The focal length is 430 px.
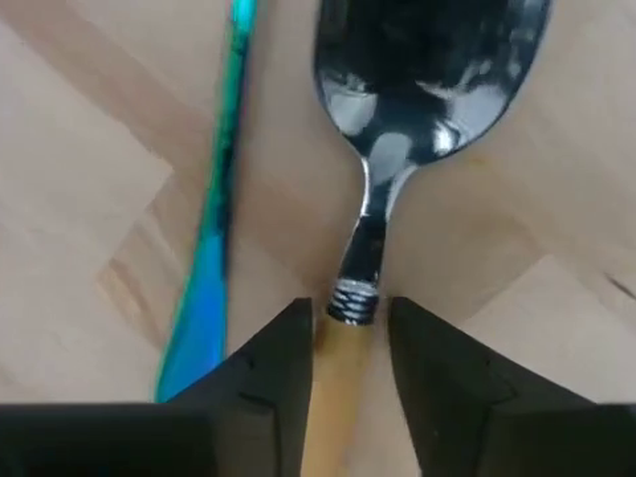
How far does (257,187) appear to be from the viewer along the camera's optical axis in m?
0.10

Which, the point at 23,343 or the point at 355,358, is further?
the point at 23,343

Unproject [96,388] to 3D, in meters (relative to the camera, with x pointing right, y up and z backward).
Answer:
(-0.069, -0.047, -0.133)

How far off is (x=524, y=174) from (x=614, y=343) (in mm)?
49

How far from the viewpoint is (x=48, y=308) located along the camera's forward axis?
0.412 feet

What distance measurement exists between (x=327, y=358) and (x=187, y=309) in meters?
0.04

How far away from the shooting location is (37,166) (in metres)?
0.11

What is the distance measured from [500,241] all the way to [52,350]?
0.433 ft

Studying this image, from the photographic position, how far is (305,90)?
9.5 centimetres

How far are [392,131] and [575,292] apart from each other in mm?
58

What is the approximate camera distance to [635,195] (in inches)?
3.65

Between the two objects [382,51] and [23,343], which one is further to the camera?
[23,343]

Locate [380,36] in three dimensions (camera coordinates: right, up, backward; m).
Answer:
(0.013, 0.040, -0.086)

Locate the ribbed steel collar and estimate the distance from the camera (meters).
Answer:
[353,304], 0.104 meters

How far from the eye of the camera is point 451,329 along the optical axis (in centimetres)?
8.5

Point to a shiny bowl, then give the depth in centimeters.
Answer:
[428, 66], 8.6 centimeters

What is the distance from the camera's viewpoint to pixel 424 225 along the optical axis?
0.10m

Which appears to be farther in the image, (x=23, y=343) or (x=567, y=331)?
(x=23, y=343)

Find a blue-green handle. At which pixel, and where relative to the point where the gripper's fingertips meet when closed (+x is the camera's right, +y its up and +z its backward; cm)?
[208, 252], offset (-3.8, 1.5, -0.1)

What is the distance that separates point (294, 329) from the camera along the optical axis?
84 mm
